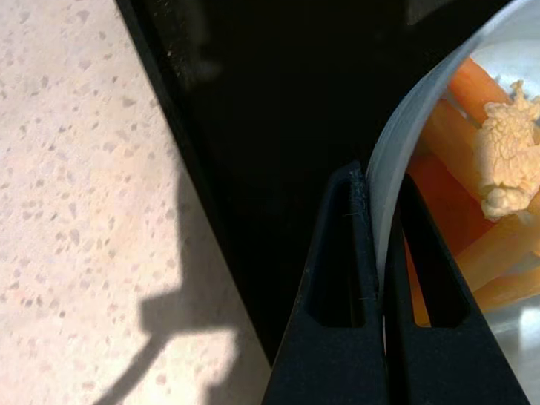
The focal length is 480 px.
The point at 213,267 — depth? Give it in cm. approx. 18.1 centimetres
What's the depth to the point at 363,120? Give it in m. approx. 0.162 metres
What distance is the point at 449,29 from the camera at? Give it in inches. approx. 6.1 inches
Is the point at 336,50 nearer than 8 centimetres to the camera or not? no
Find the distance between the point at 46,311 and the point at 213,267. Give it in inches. approx. 2.6 inches
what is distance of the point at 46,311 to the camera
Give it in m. approx. 0.192 metres
